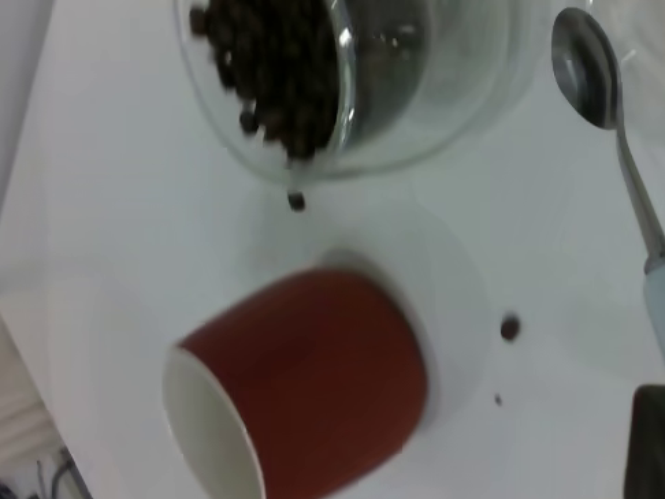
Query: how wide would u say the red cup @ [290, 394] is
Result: The red cup @ [290, 394] measures 4.4 in across.
